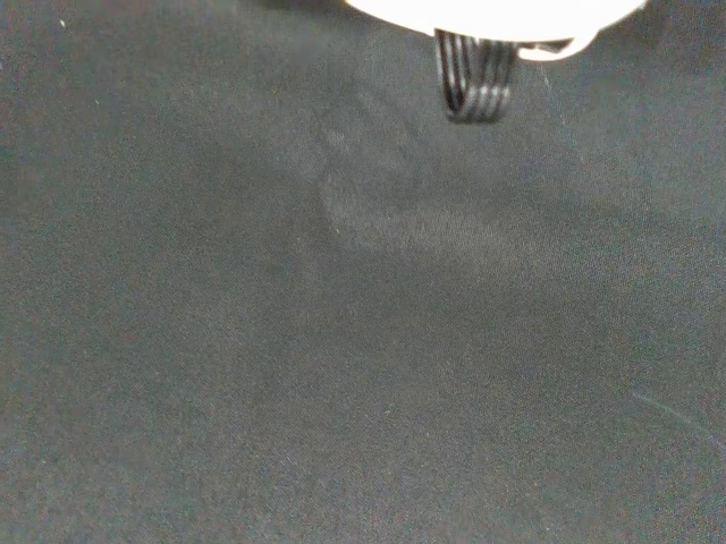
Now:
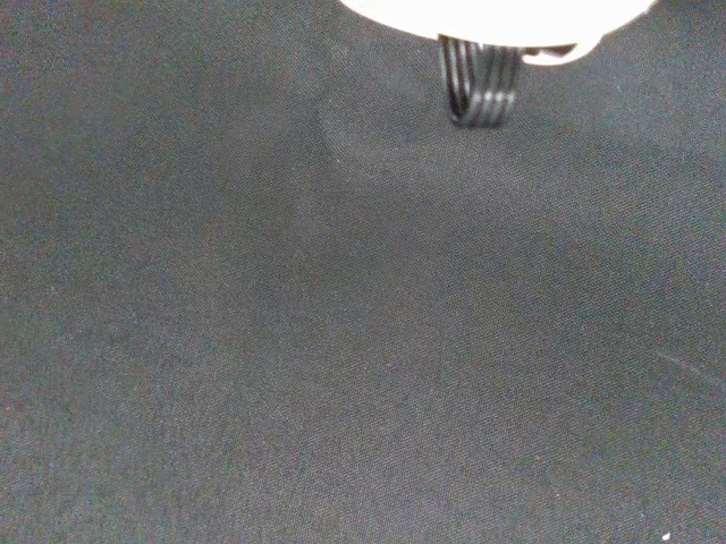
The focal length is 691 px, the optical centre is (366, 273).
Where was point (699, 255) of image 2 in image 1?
[663, 304]
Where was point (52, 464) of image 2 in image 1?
[83, 513]
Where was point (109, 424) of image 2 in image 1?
[135, 474]
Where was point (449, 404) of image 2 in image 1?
[444, 446]
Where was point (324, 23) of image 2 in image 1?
[323, 113]
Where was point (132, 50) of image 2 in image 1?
[156, 142]
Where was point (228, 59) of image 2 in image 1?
[240, 147]
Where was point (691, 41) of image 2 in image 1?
[643, 117]
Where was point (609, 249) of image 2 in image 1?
[582, 301]
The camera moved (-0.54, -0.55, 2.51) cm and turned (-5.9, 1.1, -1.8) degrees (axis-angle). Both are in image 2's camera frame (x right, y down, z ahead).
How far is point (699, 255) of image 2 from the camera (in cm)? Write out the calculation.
In image 1: (663, 304)
Lens distortion: small
Without the rotation = (663, 304) rotated by (5.9, -1.1, 1.8) degrees = (647, 242)
Disparity in x = 647 − 699 = -52 px
Pixels from centre = 647 − 366 = 281 px
Depth = (focal length × move right − pixels from centre × move ahead) / disparity = (691 × (-0.54) − 281 × 2.51) / (-52) = (-373.14 − 705.31) / (-52) = -1078.45 / (-52) = 20.7 cm
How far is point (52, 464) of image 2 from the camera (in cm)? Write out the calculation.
In image 1: (83, 513)
Lens distortion: small
Without the rotation = (83, 513) rotated by (5.9, -1.1, 1.8) degrees = (70, 428)
Disparity in y = 428 − 464 = -36 px
Pixels from centre = 428 − 273 = 155 px
Depth = (focal length × move down − pixels from centre × move ahead) / disparity = (691 × (-0.55) − 155 × 2.51) / (-36) = (-380.05 − 389.05) / (-36) = -769.1 / (-36) = 21.4 cm
